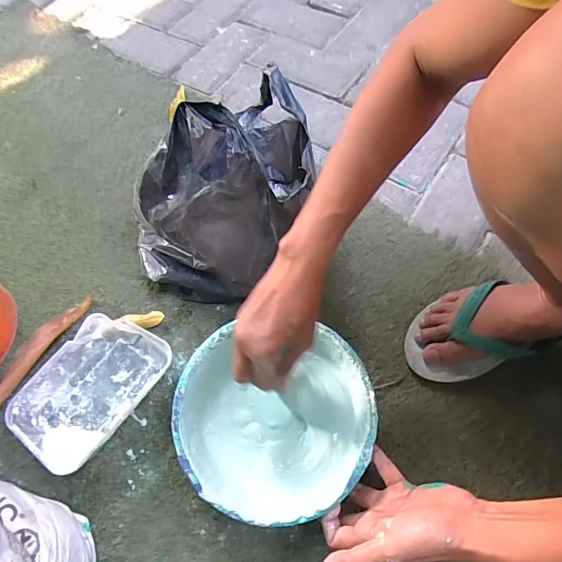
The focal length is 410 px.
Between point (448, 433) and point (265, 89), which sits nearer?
point (448, 433)

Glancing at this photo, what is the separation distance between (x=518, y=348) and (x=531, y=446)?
4.17 inches

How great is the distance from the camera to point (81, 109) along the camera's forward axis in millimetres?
732

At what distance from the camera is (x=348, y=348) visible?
43.5 cm

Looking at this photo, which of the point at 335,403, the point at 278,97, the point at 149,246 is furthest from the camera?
the point at 149,246

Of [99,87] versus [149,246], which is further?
[99,87]

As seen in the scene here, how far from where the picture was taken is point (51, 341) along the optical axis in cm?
51.3

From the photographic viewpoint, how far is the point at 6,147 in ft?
2.289

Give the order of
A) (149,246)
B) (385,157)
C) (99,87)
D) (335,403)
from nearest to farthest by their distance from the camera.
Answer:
(385,157) < (335,403) < (149,246) < (99,87)

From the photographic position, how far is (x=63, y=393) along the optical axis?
19.50 inches

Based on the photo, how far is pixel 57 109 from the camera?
73.9 centimetres

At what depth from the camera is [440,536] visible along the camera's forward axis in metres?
0.303

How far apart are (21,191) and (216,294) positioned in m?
0.380

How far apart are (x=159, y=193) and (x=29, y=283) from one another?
25.4 cm

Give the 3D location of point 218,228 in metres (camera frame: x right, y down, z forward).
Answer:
(-0.069, -0.058, 0.456)

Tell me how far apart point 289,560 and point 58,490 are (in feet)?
0.835

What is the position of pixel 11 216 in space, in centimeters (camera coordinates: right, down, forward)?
(-40.6, -9.7, 62.3)

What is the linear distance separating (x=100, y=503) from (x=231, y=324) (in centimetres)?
23.3

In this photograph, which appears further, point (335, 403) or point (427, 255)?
point (427, 255)

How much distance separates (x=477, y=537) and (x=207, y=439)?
0.827 ft

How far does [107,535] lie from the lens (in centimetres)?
42.3

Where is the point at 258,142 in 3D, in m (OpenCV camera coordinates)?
(-0.028, -0.175, 0.522)

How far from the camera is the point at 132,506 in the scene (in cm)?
43.6
